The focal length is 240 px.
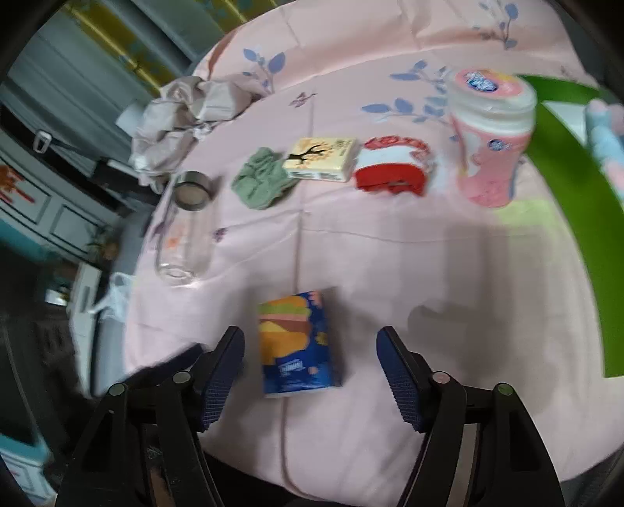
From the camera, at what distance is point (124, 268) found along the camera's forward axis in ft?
4.91

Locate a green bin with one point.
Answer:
[577,195]

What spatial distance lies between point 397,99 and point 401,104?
0.057 feet

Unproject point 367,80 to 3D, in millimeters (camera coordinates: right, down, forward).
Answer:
(100, -323, 315)

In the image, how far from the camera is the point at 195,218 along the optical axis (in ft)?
1.17

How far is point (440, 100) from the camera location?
0.23 metres

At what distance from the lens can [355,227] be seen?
21.3 cm

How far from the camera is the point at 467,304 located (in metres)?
0.14

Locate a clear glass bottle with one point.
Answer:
[183,237]

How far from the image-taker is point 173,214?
1.322 ft

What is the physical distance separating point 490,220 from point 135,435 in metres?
0.25

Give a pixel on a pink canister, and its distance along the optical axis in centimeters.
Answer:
(491, 137), 9.8 centimeters

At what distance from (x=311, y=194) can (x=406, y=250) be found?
4.90 inches

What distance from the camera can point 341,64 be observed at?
0.39m

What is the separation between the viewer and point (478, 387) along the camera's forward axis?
11.8 cm

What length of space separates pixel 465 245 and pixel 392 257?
0.06 m

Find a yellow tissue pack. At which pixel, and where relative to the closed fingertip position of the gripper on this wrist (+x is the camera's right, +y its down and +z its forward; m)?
(319,158), offset (0.009, -0.151, 0.106)

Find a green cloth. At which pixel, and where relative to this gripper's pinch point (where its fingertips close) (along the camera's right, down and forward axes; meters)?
(261, 179), offset (-0.062, -0.146, 0.153)

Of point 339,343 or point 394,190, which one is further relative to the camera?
point 394,190

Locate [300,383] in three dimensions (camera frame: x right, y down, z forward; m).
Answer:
(-0.006, 0.077, 0.146)

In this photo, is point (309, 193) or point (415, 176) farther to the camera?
point (309, 193)

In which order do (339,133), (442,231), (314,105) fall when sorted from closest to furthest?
1. (442,231)
2. (339,133)
3. (314,105)
